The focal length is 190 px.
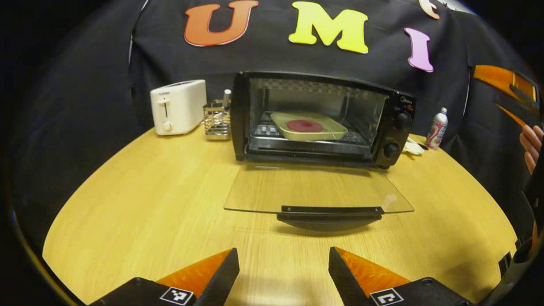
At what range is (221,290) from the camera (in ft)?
0.279

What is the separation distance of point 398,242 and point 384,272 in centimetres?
16.7

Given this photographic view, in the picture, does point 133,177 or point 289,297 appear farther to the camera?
point 133,177

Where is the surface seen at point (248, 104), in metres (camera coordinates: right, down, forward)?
(-0.042, -0.097, 0.317)

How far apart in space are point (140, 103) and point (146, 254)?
0.829m

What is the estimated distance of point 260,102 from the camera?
441 millimetres

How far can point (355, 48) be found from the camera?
615 mm

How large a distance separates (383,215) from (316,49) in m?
0.723

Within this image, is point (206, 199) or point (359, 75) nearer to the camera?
point (206, 199)

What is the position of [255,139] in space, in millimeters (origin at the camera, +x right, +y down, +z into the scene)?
(-33, -32, 365)

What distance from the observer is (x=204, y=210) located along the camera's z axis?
252 mm

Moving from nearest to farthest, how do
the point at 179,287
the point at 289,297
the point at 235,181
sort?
the point at 179,287
the point at 289,297
the point at 235,181

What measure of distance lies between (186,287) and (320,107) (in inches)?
21.91

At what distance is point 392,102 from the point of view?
11.00 inches

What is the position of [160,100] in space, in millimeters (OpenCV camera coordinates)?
(-308, -172, 428)

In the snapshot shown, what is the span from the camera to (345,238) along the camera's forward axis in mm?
208

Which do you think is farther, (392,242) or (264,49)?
(264,49)

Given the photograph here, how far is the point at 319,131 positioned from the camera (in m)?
0.395

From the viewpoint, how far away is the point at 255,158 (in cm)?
35.7

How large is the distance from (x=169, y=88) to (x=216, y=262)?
48.8cm

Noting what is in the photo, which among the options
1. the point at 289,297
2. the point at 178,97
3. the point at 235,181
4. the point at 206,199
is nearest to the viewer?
the point at 289,297

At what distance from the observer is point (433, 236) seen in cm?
18.7

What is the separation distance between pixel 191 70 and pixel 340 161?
28.07 inches
